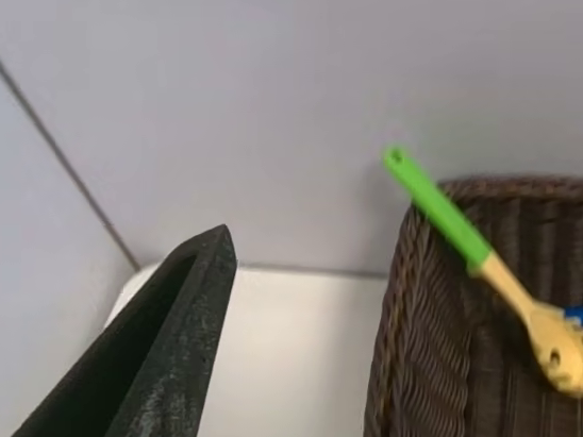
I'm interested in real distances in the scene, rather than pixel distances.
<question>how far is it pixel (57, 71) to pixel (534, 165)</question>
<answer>Roughly 25.6 cm.</answer>
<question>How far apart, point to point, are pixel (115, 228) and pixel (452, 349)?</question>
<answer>Roughly 25.4 cm.</answer>
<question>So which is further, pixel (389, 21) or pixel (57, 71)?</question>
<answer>Pixel (57, 71).</answer>
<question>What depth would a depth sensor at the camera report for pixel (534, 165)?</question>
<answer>Roughly 35.2 cm.</answer>
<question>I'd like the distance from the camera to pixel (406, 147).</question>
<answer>Roughly 37.0 cm.</answer>
